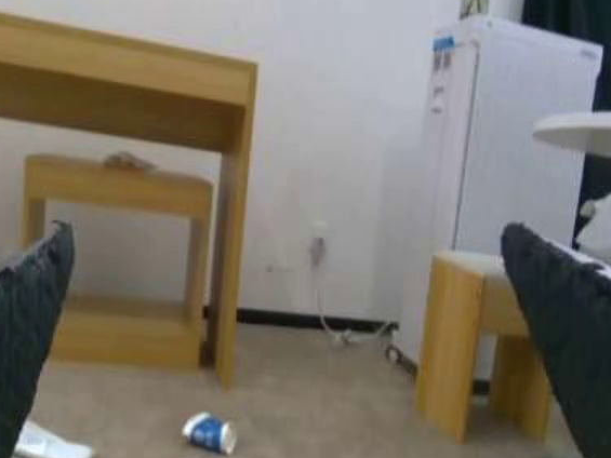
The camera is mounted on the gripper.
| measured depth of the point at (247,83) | 158 centimeters. |
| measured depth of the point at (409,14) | 238 centimeters. |
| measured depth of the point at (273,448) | 134 centimeters. |
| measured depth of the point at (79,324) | 159 centimeters. |
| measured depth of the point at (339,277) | 238 centimeters. |
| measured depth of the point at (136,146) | 211 centimeters. |
